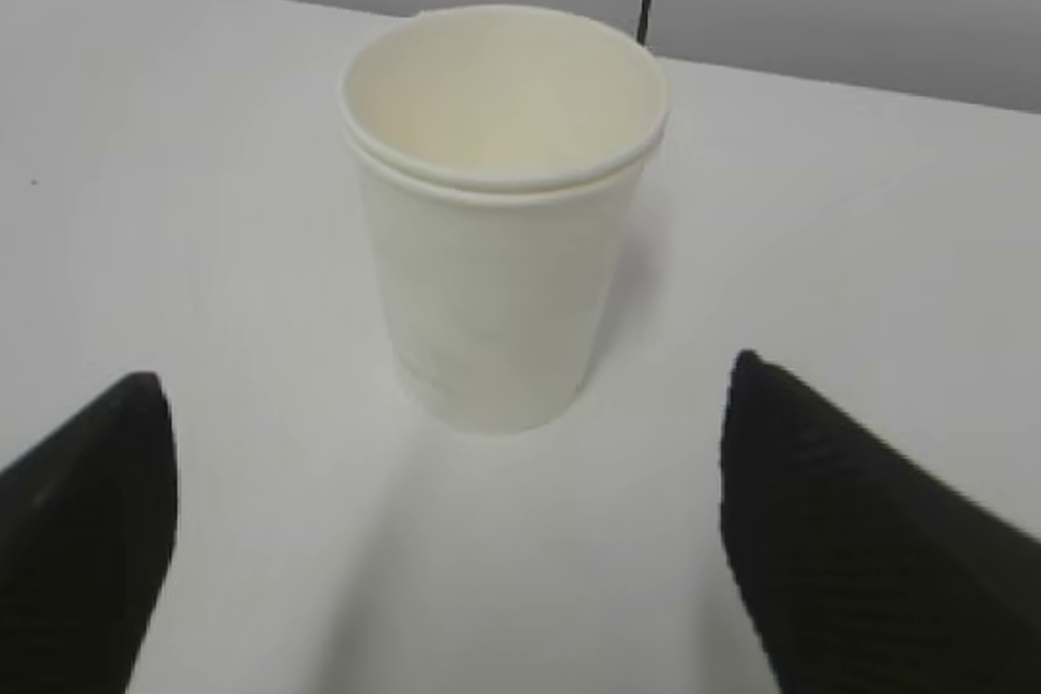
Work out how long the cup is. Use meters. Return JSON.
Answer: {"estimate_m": 0.102}
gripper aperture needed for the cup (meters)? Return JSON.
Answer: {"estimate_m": 0.062}
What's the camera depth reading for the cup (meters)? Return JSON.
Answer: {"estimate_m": 0.246}
